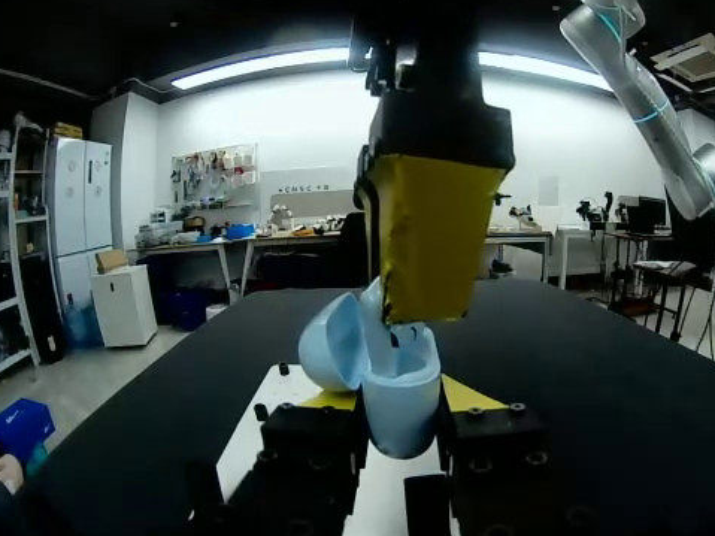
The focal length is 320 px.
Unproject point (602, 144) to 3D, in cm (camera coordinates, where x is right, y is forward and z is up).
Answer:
(278.9, 263.3, 146.2)

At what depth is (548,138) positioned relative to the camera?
2.70 meters

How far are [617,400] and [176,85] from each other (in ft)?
12.64

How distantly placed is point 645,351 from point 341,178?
2967mm

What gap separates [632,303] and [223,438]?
316.0 cm

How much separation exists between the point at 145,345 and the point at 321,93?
2.91 m

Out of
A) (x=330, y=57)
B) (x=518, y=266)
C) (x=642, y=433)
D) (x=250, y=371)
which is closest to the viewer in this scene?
(x=642, y=433)

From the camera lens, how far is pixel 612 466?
0.428 feet

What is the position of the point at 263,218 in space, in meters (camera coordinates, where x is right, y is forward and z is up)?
(-0.971, 3.106, 0.492)

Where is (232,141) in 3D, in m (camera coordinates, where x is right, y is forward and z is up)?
(-1.404, 3.041, 1.341)

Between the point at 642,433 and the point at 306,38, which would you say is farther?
the point at 306,38

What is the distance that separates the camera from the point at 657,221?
7.632 feet

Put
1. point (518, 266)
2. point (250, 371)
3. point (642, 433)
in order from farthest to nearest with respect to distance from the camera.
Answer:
point (518, 266)
point (250, 371)
point (642, 433)

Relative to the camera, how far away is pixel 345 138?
296.2 cm

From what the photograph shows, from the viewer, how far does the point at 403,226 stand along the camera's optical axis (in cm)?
6.0

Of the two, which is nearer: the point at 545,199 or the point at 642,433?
the point at 642,433

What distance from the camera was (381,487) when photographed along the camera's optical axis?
161mm

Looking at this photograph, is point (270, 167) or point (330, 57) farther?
point (270, 167)

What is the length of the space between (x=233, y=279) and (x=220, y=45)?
2.42 metres

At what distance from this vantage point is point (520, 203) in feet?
9.02

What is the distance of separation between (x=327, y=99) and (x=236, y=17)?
134.4cm

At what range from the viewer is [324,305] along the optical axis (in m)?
0.58

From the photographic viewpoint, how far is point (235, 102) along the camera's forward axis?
2.99 m
